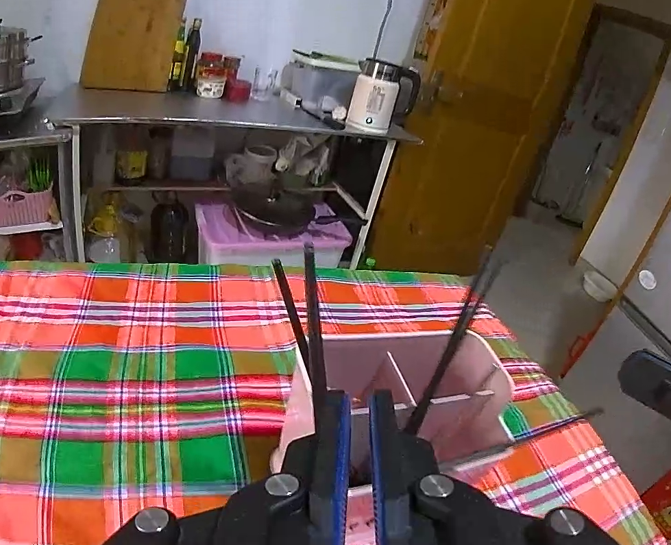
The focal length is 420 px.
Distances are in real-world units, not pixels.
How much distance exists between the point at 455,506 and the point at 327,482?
0.026m

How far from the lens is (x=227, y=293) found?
20.08 inches

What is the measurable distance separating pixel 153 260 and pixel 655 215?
295.2 centimetres

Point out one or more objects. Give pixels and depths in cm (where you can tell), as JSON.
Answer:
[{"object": "wooden door", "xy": [493, 88], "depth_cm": 152.8}, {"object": "plaid cloth", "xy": [95, 397], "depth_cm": 32.1}, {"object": "pink divided utensil holder", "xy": [424, 362]}]

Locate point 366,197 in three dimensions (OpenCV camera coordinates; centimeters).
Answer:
(11.4, -28.3, 156.3)

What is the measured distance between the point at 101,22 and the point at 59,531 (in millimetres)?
1476

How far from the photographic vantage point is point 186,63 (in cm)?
128.7

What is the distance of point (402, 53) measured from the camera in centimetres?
166.0

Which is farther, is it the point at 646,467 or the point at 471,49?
the point at 471,49

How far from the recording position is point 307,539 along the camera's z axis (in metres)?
0.067

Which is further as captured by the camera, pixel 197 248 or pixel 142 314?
pixel 197 248

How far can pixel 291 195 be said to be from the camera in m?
1.456

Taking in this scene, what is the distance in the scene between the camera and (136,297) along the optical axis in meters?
0.465

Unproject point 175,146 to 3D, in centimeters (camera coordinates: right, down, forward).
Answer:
(-57.1, -44.8, 137.5)

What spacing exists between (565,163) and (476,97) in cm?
242.5

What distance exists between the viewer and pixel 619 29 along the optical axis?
93.82 inches

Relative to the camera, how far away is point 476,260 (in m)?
2.174

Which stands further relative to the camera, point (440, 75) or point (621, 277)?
point (621, 277)
